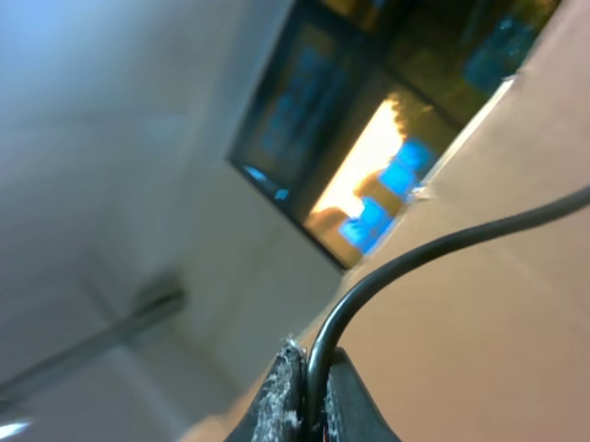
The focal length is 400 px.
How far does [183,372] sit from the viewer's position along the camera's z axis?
3.701 meters

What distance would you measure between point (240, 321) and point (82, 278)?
4.445ft

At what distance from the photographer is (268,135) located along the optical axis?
2.961 m

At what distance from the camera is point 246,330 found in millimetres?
3535

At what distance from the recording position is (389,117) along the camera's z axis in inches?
97.83

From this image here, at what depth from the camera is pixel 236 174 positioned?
10.298ft

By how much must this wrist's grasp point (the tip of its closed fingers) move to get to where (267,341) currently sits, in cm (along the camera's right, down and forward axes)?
(-23.6, 100.1, 334.6)

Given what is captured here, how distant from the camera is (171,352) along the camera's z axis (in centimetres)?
376.5

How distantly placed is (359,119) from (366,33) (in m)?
0.518

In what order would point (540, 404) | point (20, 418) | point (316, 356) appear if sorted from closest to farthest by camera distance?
point (316, 356) → point (540, 404) → point (20, 418)

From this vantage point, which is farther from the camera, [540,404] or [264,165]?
[264,165]

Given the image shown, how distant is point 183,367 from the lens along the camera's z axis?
3.730m

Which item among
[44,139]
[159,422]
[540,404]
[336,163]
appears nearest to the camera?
[540,404]

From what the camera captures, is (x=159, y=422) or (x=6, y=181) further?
(x=159, y=422)

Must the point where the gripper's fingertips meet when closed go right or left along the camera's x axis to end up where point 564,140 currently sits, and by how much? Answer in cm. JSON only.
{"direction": "right", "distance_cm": 23.1}

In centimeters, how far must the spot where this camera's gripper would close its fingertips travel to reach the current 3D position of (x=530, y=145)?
34.6

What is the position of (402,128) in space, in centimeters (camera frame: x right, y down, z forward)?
(67.8, -58.3, 245.9)

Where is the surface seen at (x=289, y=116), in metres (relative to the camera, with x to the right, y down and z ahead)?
(-0.034, -0.742, 2.824)

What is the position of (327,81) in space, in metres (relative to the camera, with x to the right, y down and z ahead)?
(0.219, -0.921, 2.616)

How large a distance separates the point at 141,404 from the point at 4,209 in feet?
6.318

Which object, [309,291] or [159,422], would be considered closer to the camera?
[309,291]

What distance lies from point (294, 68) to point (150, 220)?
5.643ft

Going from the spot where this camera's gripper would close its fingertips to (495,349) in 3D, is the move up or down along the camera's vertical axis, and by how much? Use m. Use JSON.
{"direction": "down", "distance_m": 0.108}

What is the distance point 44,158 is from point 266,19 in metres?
1.544

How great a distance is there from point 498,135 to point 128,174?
2.852 metres

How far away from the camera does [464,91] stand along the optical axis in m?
2.218

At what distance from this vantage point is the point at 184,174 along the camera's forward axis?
3.208m
